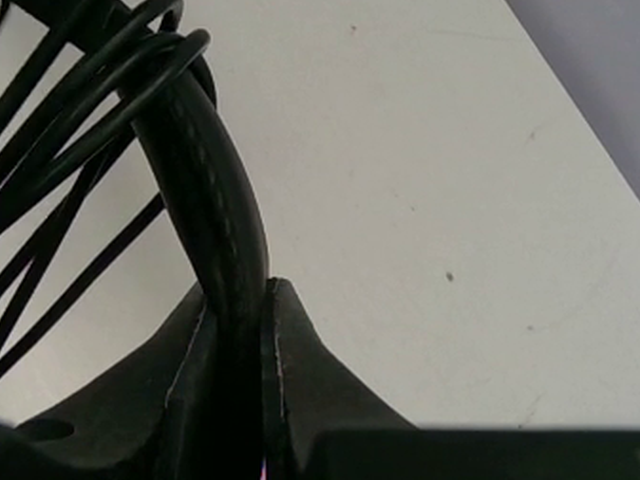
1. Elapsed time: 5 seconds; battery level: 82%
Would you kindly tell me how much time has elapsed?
The elapsed time is 5 seconds.
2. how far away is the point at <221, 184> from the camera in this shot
Its depth is about 4.8 inches.
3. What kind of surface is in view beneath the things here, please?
A plain off-white surface with small marks
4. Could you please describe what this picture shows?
A dark gripper's two jaws are closed around a thick, curved black object, with loops of thin black cable beside it, above a pale, slightly marked surface.
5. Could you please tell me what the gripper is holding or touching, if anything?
A thick, curved black band
